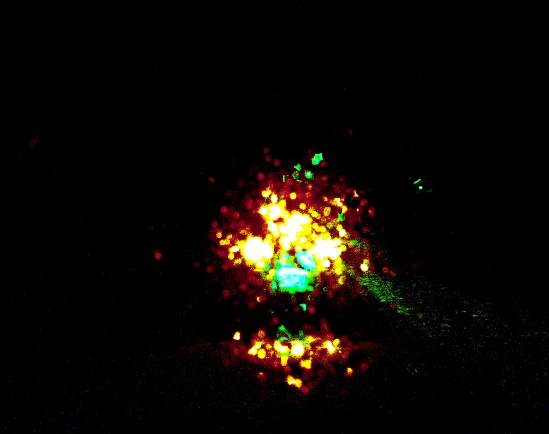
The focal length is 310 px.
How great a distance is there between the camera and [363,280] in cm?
700

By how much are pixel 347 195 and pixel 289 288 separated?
22708mm

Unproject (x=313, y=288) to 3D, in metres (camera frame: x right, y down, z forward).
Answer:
(0.74, 1.34, 5.74)

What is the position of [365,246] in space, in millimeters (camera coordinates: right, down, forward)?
(4177, 1347, 13959)

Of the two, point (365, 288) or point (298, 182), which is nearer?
point (365, 288)

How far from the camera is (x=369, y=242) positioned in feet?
43.3

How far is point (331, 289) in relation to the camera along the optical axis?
18.8ft

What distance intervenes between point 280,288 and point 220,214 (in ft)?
156

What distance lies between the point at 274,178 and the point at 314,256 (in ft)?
152

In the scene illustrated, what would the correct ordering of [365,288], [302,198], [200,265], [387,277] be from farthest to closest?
[302,198]
[200,265]
[387,277]
[365,288]

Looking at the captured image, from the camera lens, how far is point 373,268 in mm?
8618

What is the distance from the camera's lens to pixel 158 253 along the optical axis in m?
15.2

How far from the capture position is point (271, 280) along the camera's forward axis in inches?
227

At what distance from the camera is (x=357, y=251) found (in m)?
13.6

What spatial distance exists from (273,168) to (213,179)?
79.4ft

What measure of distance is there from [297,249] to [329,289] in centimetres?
96

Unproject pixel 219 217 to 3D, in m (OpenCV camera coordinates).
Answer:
(-9.39, 0.09, 52.13)

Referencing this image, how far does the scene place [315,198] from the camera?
163 ft

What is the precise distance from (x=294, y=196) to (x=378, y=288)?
44.8 m

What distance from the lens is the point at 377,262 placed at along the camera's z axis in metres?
9.72

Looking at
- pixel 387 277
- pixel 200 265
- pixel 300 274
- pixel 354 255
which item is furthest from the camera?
pixel 354 255

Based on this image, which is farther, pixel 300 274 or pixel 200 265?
pixel 200 265

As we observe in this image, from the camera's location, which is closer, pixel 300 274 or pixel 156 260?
pixel 300 274
